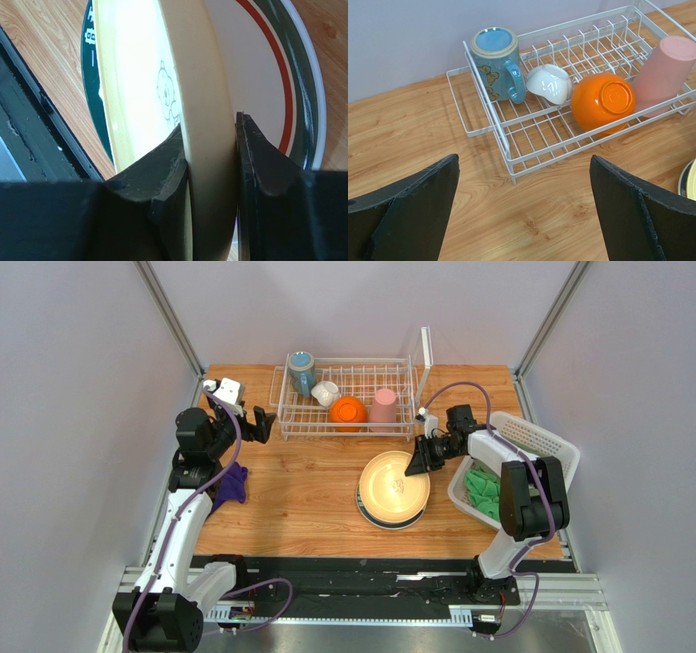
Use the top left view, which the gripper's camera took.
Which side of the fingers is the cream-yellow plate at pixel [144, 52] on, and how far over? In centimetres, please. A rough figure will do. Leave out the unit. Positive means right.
-5
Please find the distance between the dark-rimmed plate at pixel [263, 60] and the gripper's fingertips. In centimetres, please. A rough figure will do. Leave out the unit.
5
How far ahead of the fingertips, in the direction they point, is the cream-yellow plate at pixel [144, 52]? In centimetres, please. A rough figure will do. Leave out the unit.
8
